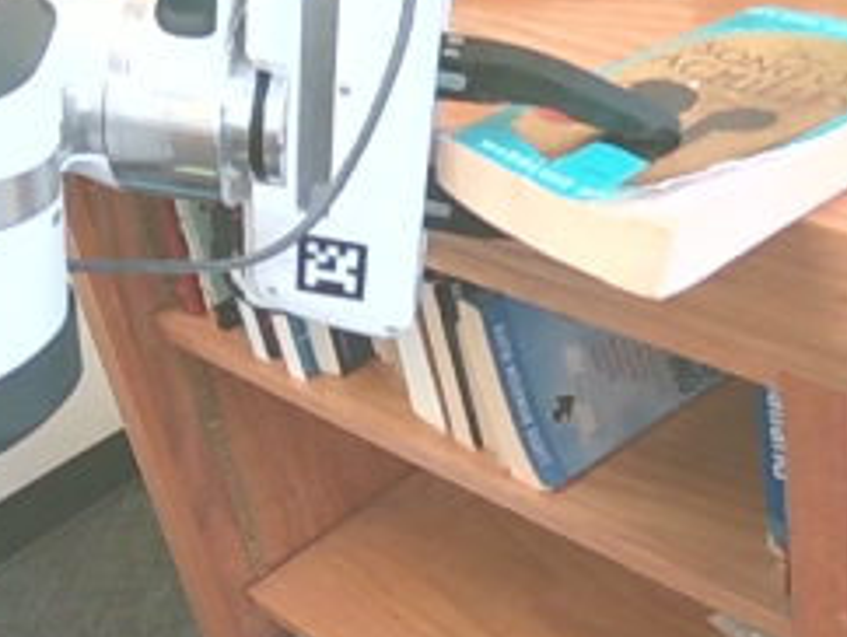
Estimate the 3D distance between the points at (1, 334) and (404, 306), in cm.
17.5
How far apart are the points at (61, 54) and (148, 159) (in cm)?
5.3
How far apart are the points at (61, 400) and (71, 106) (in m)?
0.114
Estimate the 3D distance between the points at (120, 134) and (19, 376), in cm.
10.3
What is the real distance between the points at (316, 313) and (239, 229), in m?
0.050
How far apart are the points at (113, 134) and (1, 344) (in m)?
0.096
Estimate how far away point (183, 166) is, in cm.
54.8
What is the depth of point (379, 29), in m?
0.528
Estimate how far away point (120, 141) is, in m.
0.543
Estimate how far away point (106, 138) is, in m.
0.551
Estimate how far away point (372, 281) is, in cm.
60.2
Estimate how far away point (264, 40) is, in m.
0.529
